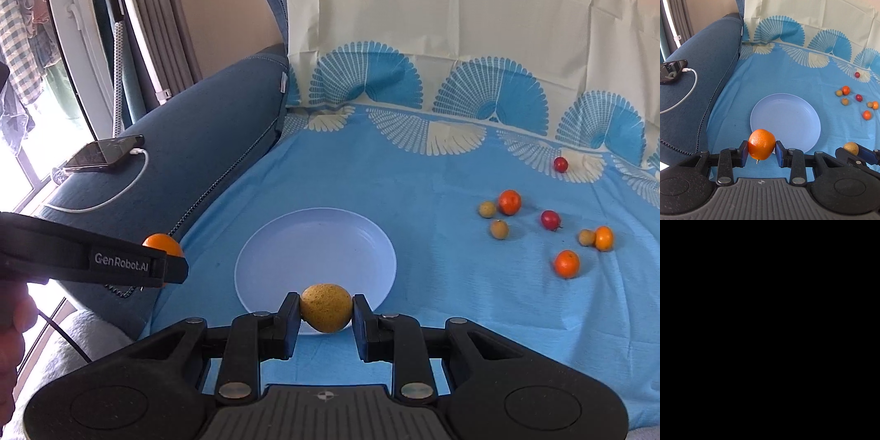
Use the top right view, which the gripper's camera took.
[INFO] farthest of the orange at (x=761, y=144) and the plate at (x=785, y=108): The plate.
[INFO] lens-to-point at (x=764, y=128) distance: 13.2 inches.
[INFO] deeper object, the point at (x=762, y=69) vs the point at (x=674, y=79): The point at (x=762, y=69).
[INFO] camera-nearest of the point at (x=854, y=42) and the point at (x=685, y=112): The point at (x=685, y=112).
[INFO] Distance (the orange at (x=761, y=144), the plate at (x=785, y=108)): 10.1 inches.
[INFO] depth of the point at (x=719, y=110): 14.2 inches.
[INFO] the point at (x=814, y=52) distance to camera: 23.0 inches.
